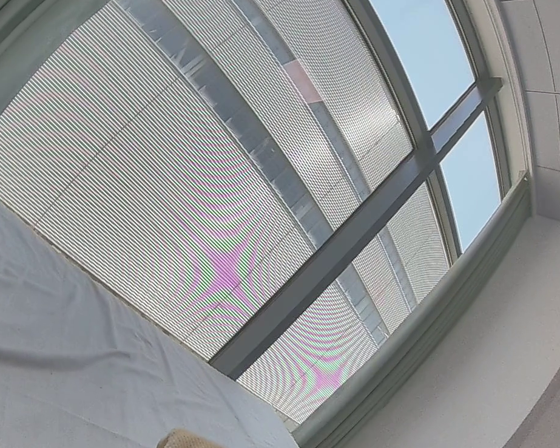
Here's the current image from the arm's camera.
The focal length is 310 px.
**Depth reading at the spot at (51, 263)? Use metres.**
0.714

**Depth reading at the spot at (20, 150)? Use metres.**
0.833

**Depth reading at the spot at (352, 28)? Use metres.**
1.493

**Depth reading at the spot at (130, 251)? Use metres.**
1.107

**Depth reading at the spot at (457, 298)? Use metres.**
2.036

